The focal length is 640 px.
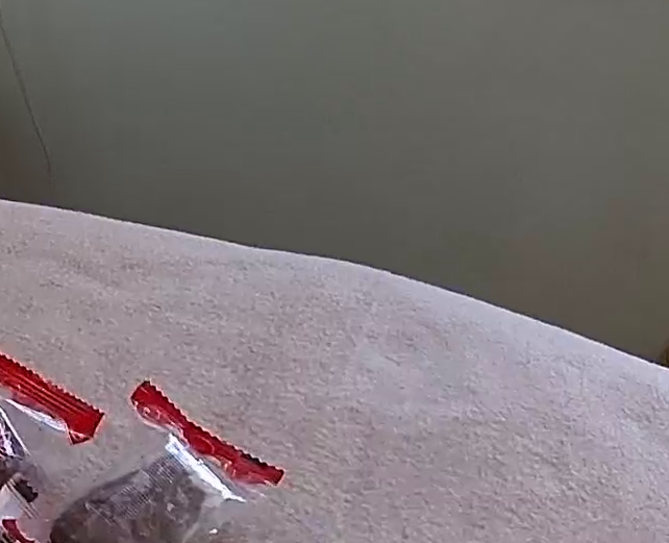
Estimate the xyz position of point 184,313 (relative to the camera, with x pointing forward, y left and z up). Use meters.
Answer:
(0.274, 0.065, -0.018)

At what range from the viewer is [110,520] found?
15.9 cm

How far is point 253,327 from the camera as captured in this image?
273 mm

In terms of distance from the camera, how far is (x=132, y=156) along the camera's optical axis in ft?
2.502

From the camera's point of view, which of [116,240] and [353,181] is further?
[353,181]

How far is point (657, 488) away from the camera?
0.243 m

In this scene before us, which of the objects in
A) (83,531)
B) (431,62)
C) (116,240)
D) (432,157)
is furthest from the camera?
(432,157)

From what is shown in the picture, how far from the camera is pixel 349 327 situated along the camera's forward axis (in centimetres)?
28.1

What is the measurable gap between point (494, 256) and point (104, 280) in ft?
1.839

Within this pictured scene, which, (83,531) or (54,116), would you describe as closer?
(83,531)

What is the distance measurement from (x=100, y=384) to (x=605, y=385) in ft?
0.749

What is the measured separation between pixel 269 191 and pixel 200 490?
0.608m

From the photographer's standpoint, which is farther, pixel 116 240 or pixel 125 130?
pixel 125 130

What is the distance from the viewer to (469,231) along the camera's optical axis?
746 millimetres

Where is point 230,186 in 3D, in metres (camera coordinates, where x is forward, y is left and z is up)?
(0.765, 0.121, 0.103)

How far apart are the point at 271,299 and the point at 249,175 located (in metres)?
0.486

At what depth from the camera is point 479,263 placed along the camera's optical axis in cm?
76.5

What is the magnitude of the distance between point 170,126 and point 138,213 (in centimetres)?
13.6

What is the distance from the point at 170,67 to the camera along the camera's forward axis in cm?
69.3

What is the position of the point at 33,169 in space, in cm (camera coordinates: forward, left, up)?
(79.6, 39.3, 15.1)

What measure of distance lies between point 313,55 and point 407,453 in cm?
52.4

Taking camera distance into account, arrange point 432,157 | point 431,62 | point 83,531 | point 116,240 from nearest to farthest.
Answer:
point 83,531 < point 116,240 < point 431,62 < point 432,157

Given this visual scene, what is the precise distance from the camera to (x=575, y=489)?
0.770ft
